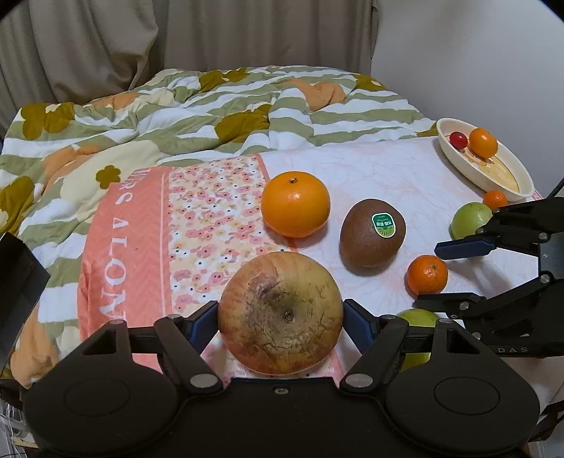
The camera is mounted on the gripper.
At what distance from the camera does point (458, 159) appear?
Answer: 28.8 centimetres
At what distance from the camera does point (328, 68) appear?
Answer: 108.6 centimetres
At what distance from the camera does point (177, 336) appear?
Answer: 8.5 centimetres
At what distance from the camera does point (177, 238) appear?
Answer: 22.3 centimetres
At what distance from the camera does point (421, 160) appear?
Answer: 31.8 centimetres
